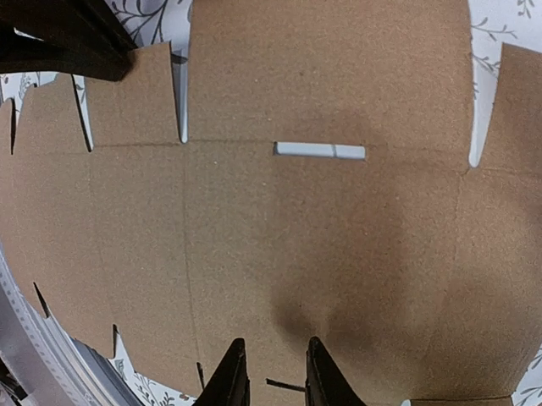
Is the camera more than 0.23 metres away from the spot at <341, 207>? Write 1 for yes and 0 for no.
0
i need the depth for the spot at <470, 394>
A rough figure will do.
It's about 0.09 metres away.
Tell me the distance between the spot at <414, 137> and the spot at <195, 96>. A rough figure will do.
Roughly 0.08 metres in a straight line.
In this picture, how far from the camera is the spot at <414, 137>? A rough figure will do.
0.08 metres or so.
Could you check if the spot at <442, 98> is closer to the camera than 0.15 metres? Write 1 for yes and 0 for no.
1
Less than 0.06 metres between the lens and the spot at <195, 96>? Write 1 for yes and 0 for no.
0
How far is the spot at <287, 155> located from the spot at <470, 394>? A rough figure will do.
~0.14 metres
